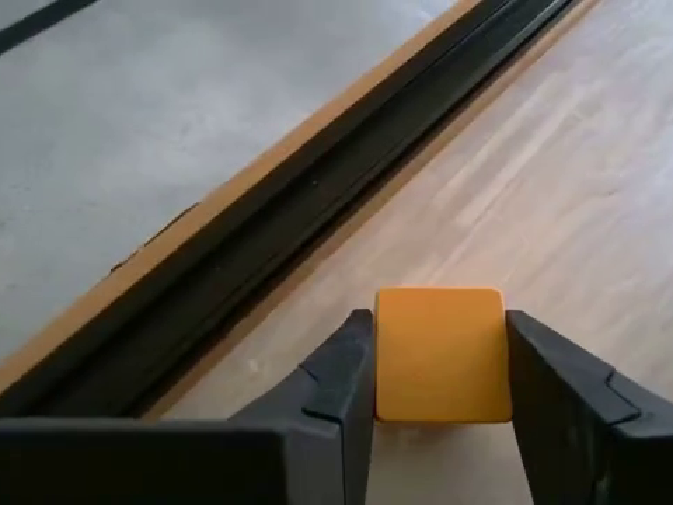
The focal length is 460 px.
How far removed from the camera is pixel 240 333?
0.423ft

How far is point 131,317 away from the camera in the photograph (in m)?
0.122

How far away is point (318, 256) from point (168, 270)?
41 millimetres

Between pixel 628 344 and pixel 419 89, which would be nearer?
pixel 628 344

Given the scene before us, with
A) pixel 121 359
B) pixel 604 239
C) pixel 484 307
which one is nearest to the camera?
pixel 484 307

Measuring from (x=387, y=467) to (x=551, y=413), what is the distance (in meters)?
0.057

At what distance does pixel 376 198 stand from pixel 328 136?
2.4 cm

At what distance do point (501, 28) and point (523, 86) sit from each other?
0.025m

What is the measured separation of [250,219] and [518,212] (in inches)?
3.32

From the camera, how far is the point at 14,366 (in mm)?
112

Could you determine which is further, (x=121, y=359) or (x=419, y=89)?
(x=419, y=89)

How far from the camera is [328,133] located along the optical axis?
0.474 ft

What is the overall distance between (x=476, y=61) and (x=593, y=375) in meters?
0.132

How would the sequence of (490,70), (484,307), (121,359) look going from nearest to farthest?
(484,307) → (121,359) → (490,70)

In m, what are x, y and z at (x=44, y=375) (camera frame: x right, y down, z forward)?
(-0.067, 0.028, 0.111)

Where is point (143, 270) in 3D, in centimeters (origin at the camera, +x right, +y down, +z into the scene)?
(-5.1, 0.5, 12.6)

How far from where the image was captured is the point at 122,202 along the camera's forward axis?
95.5cm

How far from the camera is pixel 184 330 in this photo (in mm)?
124

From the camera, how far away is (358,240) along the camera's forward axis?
140 millimetres

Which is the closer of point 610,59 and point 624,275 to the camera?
point 624,275

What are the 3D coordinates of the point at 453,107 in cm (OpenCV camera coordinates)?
(4.2, -5.2, 15.9)

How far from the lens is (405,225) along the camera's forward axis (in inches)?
5.57

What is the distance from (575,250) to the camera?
13.8 centimetres
